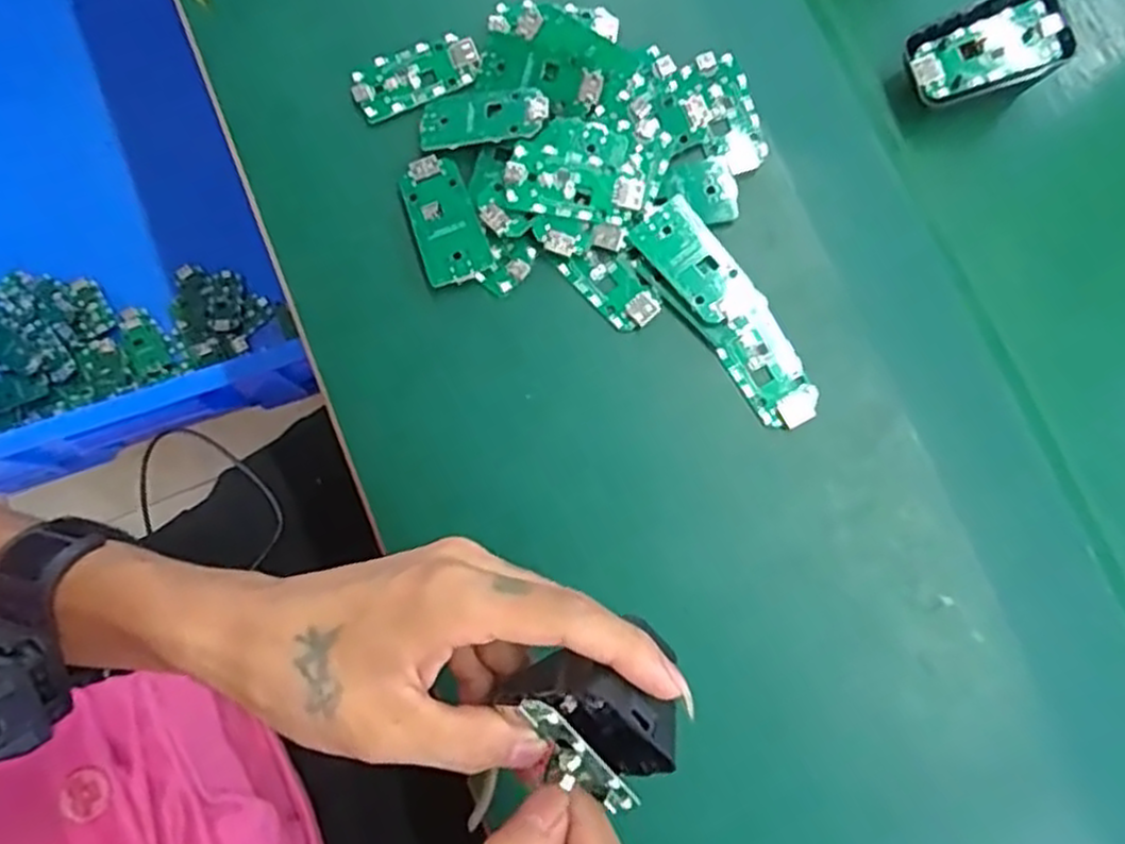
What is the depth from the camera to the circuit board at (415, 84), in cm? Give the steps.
Opposite edges: (353, 100), (477, 49)
True size across the line of sight ≈ 6.7 cm
Size in pixels = √((477 - 353)² + (100 - 49)²) = 134 px
Focal length ≈ 780 px
Depth = focal length × true size / size in pixels = 780 × 6.7 / 134 = 39.0 cm
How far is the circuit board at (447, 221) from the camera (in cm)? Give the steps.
Opposite edges: (423, 157), (465, 282)
True size across the line of sight ≈ 6.4 cm
Size in pixels = √((465 - 423)² + (282 - 157)²) = 132 px
Depth = focal length × true size / size in pixels = 780 × 6.4 / 132 = 37.8 cm
